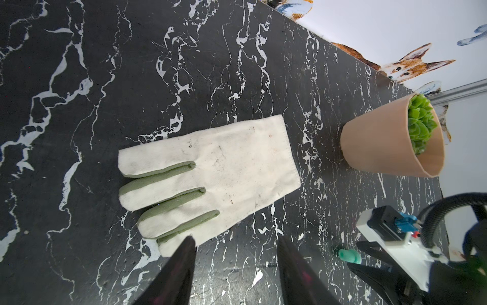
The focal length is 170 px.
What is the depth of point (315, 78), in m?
0.375
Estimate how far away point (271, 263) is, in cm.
26.9
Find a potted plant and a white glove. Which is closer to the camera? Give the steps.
Potted plant: pixel (391, 140), depth: about 27.9 cm
White glove: pixel (215, 174), depth: about 23.9 cm
Depths: 23.9 < 27.9
Answer: white glove
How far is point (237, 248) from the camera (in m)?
0.249
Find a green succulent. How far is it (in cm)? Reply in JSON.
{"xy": [421, 124], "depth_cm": 27.7}
